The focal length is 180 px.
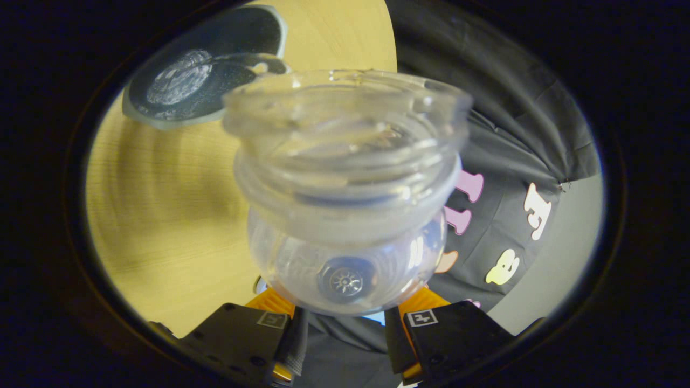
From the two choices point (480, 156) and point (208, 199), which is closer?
point (208, 199)

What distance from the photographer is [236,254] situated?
311mm

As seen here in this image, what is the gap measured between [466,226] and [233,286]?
0.929 metres

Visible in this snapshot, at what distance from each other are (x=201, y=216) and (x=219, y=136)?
0.141m

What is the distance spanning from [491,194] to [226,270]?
3.620ft

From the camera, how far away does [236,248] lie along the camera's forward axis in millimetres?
305

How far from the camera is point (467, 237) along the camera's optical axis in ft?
2.253

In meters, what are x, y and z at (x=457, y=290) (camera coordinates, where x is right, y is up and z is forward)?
(0.544, -0.513, 0.652)

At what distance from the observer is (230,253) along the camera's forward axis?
292 millimetres

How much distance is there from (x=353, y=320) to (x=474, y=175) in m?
1.075

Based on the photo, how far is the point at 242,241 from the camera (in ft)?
1.034

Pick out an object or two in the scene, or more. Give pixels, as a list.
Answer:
- wooden table (172, 215)
- clear glass cup (215, 76)
- black cloth wall (512, 134)
- grey floor (565, 253)
- clear plastic bottle (345, 177)
- dark round coaster (161, 102)

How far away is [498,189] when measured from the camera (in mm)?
682

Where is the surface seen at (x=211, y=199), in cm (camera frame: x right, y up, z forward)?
(-21.1, 0.3, 21.2)

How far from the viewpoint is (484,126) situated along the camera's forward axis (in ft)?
2.215

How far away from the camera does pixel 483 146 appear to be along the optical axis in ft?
2.336

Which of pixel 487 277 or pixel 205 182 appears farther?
pixel 487 277

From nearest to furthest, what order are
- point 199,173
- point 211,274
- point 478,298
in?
1. point 199,173
2. point 211,274
3. point 478,298
